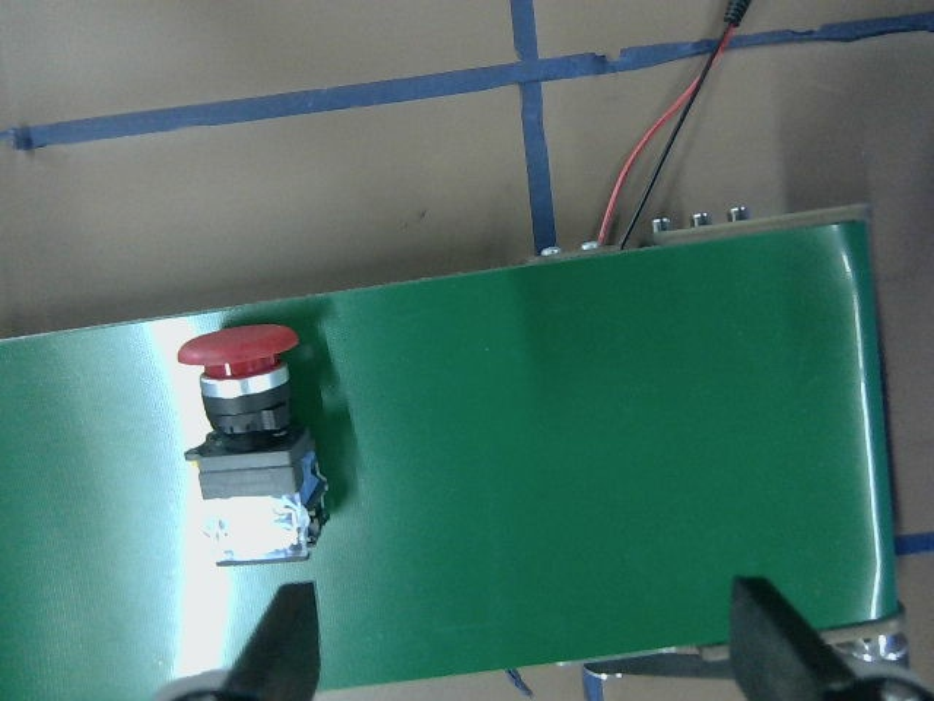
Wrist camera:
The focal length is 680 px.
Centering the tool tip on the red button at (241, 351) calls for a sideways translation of 9.0 cm left.
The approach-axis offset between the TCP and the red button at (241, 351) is 7.6 cm.
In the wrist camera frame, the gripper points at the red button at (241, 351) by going up.
